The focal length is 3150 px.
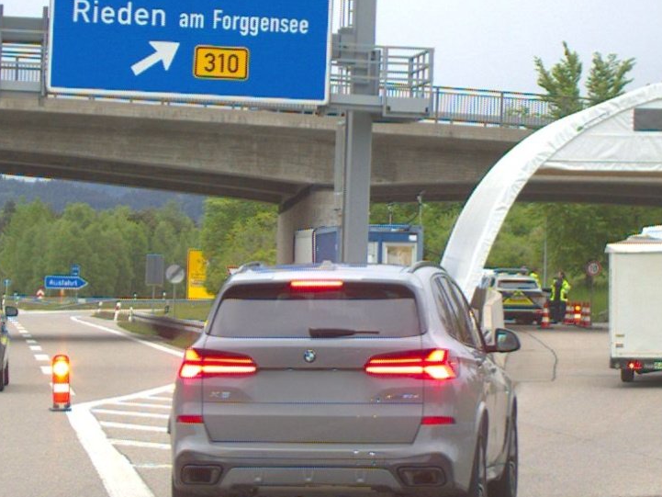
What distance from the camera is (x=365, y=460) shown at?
1875 cm

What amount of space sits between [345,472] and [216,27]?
4182 cm

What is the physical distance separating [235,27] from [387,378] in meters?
41.7

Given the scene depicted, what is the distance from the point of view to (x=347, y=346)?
61.8 feet

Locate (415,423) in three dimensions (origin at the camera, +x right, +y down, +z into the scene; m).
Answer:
(0.50, 1.03, 18.82)

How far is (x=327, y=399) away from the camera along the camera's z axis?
62.0 ft

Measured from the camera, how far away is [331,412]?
18829 millimetres

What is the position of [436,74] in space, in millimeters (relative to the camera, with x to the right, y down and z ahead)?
(2104, -3448, 63373)

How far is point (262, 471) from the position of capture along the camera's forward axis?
1874 cm

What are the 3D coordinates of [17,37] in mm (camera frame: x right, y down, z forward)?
(-5959, -3997, 59821)

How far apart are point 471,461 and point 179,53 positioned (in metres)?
41.8

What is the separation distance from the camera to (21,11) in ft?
196

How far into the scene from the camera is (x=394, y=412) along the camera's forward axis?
1883 cm

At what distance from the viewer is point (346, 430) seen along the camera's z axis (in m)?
18.8

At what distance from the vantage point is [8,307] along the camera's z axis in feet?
157
